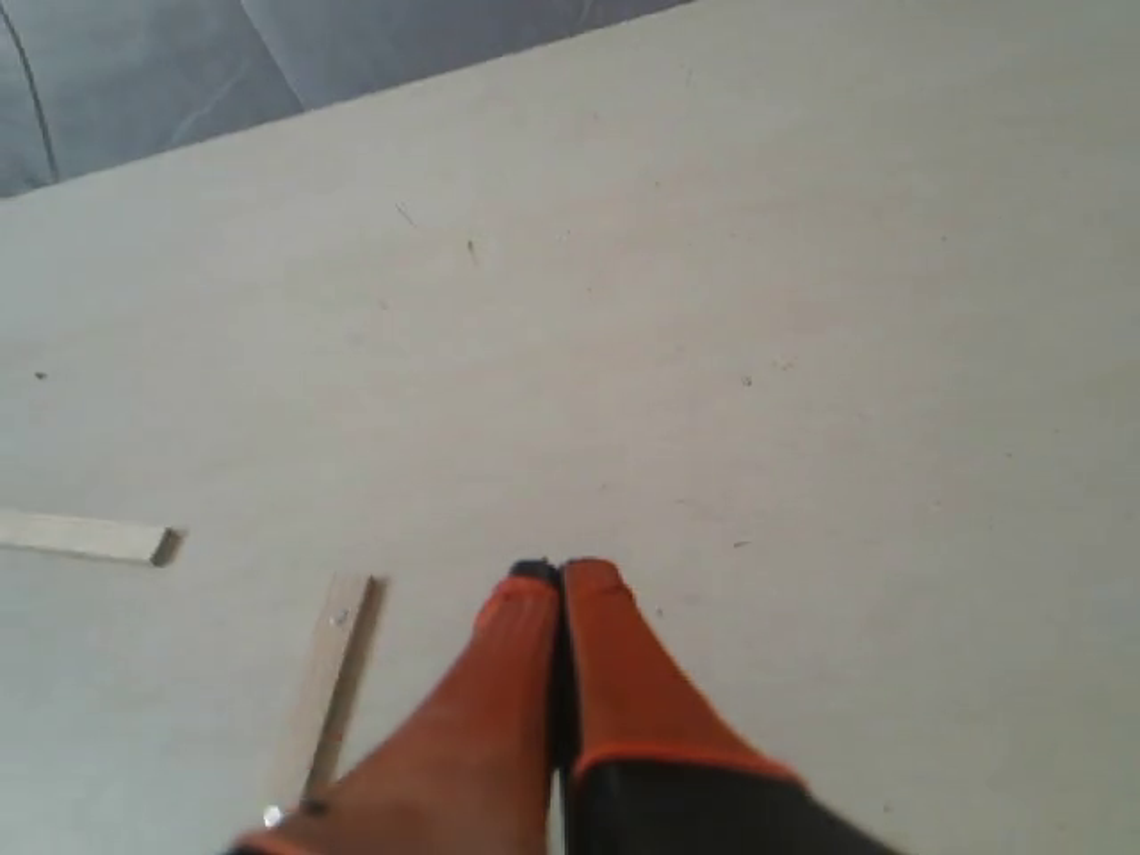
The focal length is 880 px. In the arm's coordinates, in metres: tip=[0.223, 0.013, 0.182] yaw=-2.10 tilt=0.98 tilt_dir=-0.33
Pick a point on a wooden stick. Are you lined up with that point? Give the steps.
Wooden stick: pixel (307, 749)
Where the gripper would land, going straight down: (732, 837)
Gap right in the image ≈ -0.160 m
Gap up in the image ≈ 0.034 m
Image right, in the arm's axes = (cos(yaw), sin(yaw)) = (cos(-2.10), sin(-2.10)) = (-0.505, -0.863)
Image up, in the arm's axes = (-sin(yaw), cos(yaw)) = (0.863, -0.505)
Move = gap right × image right + gap up × image up = -0.160 × (-0.505, -0.863) + 0.034 × (0.863, -0.505) = (0.110, 0.121) m
Goal = tip + move = (0.223, 0.013) + (0.110, 0.121) = (0.333, 0.134) m
Distance to move = √(0.110² + 0.121²) = 0.164 m
Lined up (within 0.02 m)? 0.164 ≥ 0.02, so no
